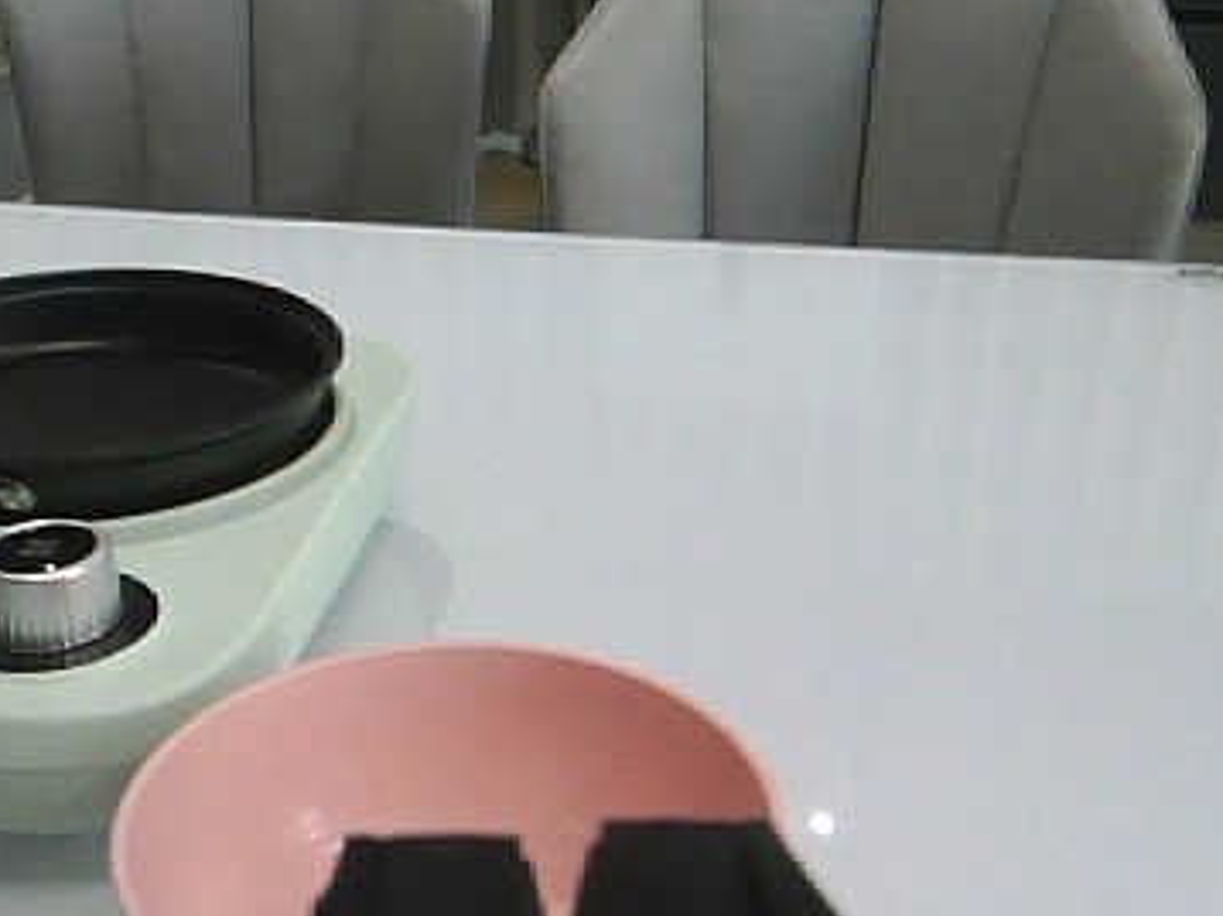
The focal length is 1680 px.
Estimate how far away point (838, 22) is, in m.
1.294
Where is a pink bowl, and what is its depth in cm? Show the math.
Position in the image: (534, 746)
Opposite edges: (128, 914), (701, 710)
Apparent span = sqrt((701 - 128)^2 + (914 - 710)^2) = 608 px
Real span ≈ 13.0 cm
Depth = focal length * real span / apparent span = 1680 * 13.0 / 608 = 35.9 cm
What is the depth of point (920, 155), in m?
1.283
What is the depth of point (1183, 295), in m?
0.811
